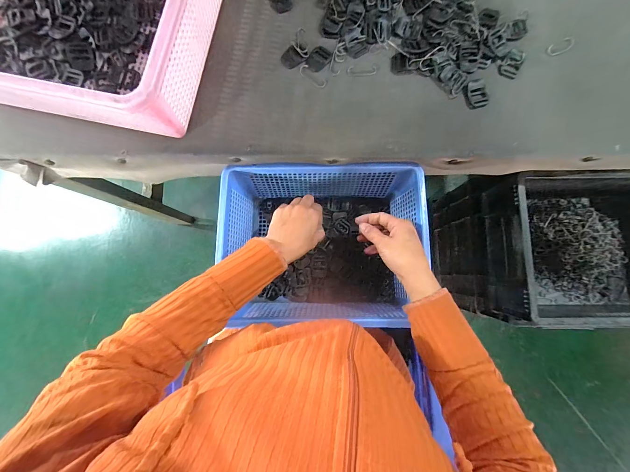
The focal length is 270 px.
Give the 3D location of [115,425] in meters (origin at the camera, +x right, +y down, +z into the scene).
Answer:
(-0.147, 0.140, 0.195)

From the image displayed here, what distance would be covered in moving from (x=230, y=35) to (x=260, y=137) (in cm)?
17.1

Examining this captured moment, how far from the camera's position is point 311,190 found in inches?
18.63

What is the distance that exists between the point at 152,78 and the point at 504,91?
0.46 metres

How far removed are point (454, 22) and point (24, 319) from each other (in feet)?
5.47

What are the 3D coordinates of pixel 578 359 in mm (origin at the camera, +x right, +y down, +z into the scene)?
(987, 464, 994)

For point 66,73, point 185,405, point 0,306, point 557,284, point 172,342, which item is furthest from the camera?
point 0,306

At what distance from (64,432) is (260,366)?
0.422ft

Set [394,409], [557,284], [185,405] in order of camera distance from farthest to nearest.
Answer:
[557,284] > [394,409] > [185,405]

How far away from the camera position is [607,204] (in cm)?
58.4

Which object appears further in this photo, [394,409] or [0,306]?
[0,306]

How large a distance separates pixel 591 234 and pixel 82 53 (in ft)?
2.85

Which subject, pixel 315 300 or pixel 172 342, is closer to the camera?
pixel 172 342

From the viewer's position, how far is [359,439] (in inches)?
6.40

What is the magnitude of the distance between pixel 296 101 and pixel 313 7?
16.3cm

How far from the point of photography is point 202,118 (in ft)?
1.26

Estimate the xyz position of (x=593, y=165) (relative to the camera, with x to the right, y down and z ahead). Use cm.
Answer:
(41.4, -10.5, 39.5)

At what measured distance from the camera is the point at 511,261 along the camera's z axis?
45.2 cm

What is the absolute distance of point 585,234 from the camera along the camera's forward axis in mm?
473

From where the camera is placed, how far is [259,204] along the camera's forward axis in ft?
1.62

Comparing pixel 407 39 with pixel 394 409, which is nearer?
pixel 394 409

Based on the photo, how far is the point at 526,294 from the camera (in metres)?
0.43

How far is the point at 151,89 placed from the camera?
0.26 meters
